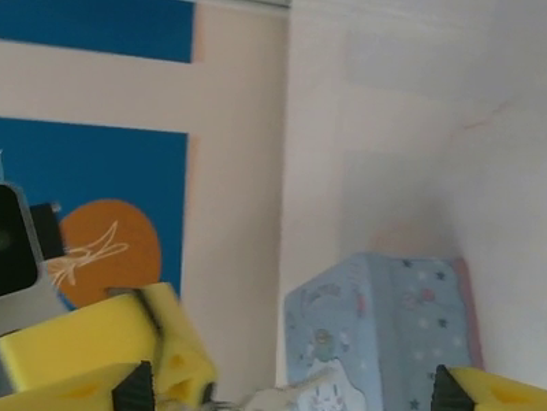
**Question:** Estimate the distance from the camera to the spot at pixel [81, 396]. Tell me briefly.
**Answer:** About 7.8 cm from the camera.

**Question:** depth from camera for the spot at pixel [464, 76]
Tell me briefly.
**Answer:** Somewhere near 36.8 cm.

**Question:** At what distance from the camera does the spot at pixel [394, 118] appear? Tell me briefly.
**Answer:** Approximately 46.2 cm.

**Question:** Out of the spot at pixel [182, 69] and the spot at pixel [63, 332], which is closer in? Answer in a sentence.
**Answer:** The spot at pixel [63, 332] is nearer.

